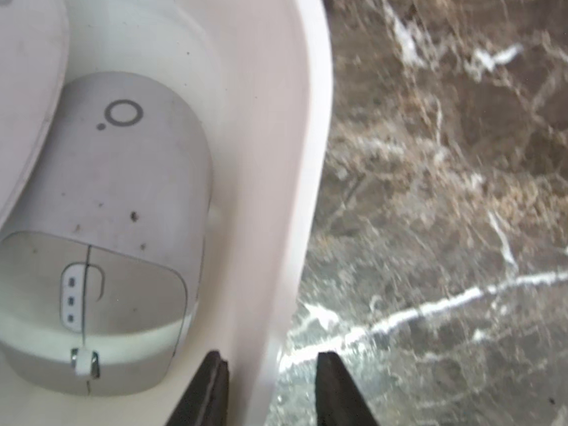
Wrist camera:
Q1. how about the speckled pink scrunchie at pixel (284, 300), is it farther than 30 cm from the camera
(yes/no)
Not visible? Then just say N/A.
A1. N/A

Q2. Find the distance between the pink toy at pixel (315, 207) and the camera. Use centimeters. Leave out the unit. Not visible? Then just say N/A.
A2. N/A

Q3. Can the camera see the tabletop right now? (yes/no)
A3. Yes.

